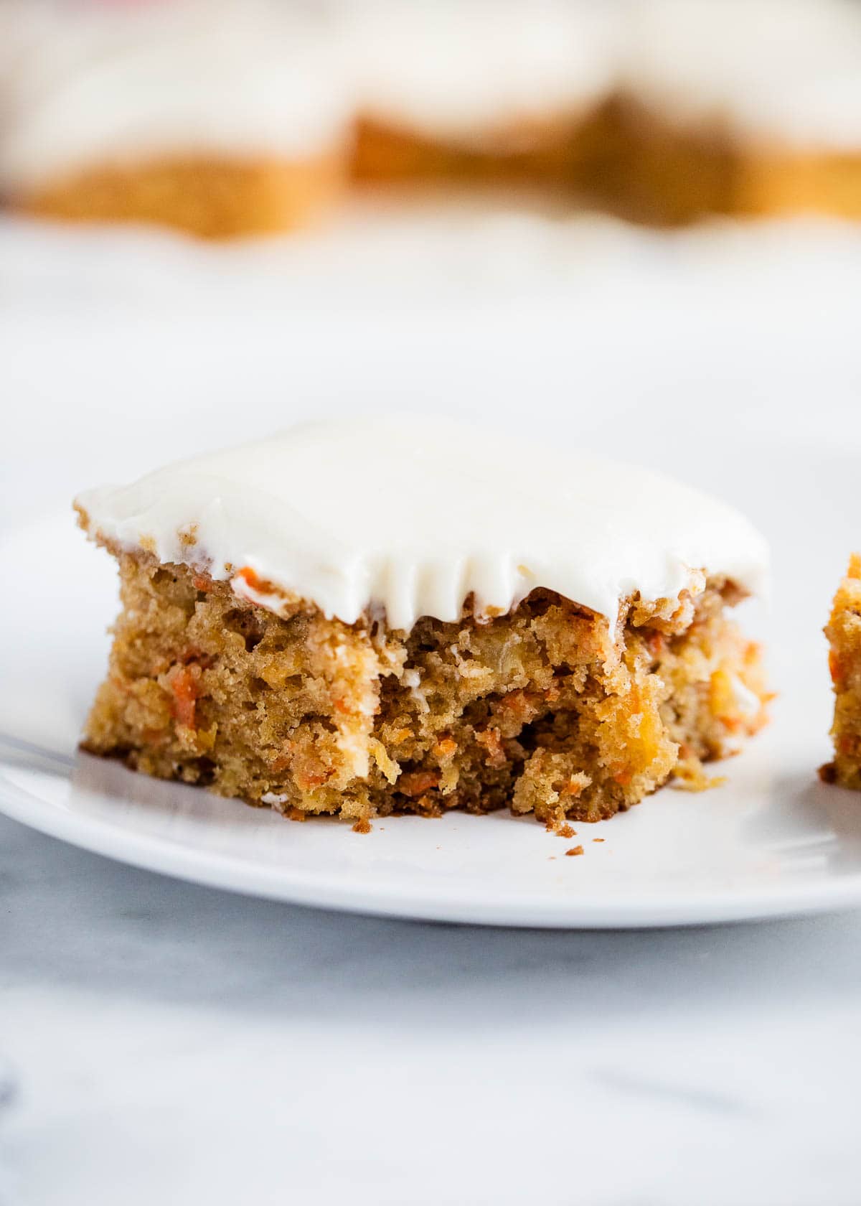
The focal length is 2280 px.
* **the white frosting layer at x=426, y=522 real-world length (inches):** 3.1
